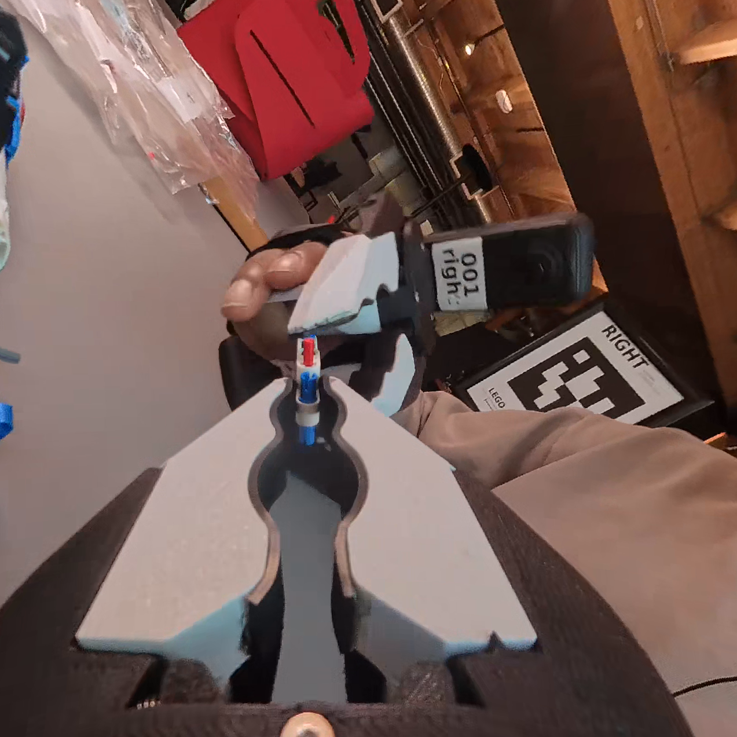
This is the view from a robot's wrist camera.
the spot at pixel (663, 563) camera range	29.4 cm
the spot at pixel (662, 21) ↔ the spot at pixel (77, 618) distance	468.4 cm
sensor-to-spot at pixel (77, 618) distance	5.8 cm
